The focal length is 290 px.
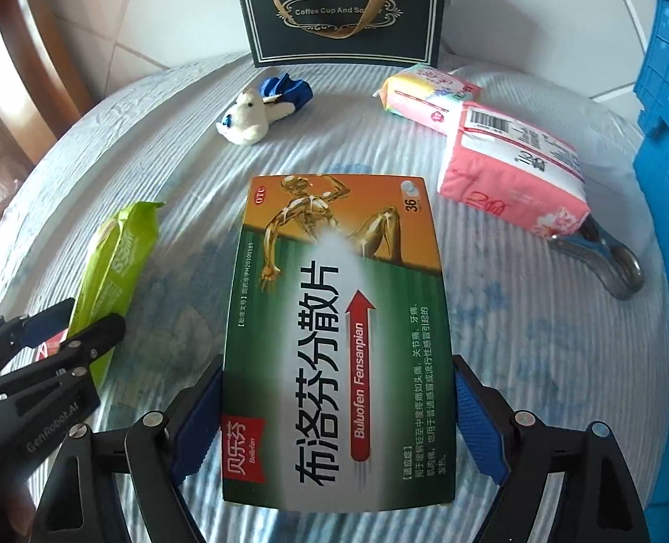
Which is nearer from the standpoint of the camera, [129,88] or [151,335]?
[151,335]

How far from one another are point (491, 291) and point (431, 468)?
137 mm

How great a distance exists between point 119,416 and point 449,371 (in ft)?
0.70

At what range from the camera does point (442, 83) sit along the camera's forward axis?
237 millimetres

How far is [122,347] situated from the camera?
0.17m

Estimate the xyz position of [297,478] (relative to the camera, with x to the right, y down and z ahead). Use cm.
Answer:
(-1.2, 6.6, 7.6)

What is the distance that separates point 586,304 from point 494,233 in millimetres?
99

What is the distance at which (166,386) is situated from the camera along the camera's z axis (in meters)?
0.16

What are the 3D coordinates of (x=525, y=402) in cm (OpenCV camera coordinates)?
(12.0, 8.2, 14.3)

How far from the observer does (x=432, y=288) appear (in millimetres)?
107

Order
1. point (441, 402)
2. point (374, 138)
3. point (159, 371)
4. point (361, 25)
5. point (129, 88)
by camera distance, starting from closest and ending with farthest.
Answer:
point (441, 402) < point (159, 371) < point (374, 138) < point (361, 25) < point (129, 88)

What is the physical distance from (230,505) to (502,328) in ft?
0.67

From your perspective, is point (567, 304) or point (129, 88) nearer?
point (567, 304)

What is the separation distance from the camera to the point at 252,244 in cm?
11.5

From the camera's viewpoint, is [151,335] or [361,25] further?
[361,25]

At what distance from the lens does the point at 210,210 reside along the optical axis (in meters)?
0.23

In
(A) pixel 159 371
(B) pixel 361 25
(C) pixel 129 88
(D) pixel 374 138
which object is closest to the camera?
(A) pixel 159 371

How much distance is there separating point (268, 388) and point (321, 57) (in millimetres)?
445

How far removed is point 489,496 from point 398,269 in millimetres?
150

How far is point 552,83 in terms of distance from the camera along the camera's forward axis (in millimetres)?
359

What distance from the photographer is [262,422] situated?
0.09m

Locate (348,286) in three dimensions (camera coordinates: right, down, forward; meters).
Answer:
(0.005, 0.005, 0.107)

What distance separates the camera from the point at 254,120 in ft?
0.81
